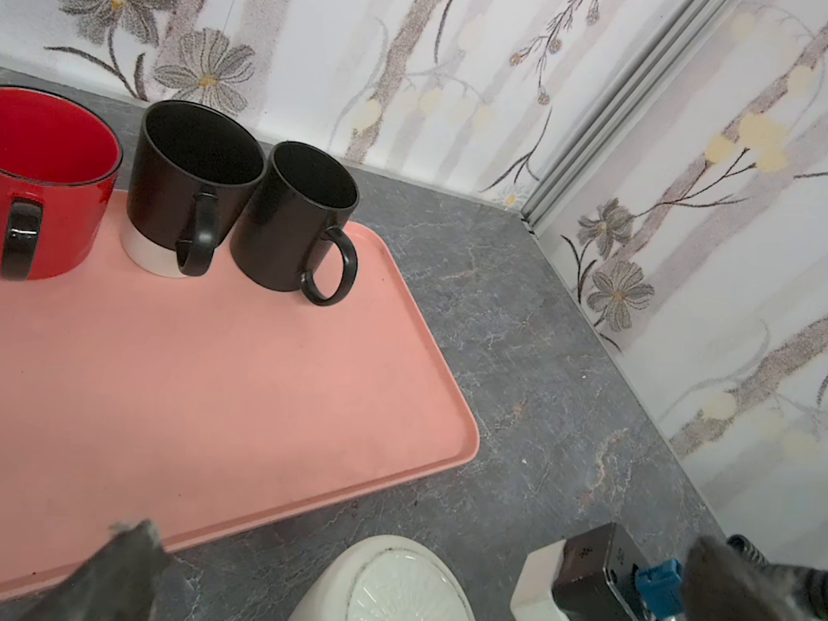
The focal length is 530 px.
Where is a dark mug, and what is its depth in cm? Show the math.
Location: (301, 206)
Edge pixels: (277, 291), (339, 162)
Size in pixels = √((339 − 277)² + (291 − 162)²) = 143 px
Real size ≈ 12.0 cm
Depth = focal length × real size ÷ size in pixels = 530 × 12.0 ÷ 143 = 44.5 cm
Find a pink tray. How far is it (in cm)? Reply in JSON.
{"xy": [212, 407], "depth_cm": 36.1}
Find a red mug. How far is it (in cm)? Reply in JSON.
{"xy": [32, 153], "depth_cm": 36.1}
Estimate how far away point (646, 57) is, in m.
0.833
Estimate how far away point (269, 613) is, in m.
0.302
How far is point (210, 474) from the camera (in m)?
0.332
